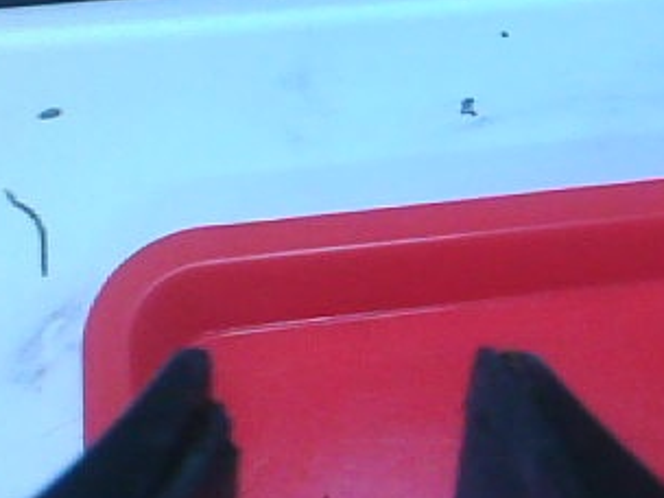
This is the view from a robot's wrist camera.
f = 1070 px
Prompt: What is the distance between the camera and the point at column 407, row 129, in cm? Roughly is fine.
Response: Estimated at 38 cm.

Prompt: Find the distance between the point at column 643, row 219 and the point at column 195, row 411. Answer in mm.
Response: About 256 mm.

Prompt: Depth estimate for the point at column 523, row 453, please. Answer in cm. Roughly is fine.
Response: I'd estimate 10 cm.

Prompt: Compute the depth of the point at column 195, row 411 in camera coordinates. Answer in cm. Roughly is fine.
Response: The camera is 10 cm from the point at column 195, row 411.

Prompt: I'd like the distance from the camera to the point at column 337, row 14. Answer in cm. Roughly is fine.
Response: I'd estimate 40 cm.

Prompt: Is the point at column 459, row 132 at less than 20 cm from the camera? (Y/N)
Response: N

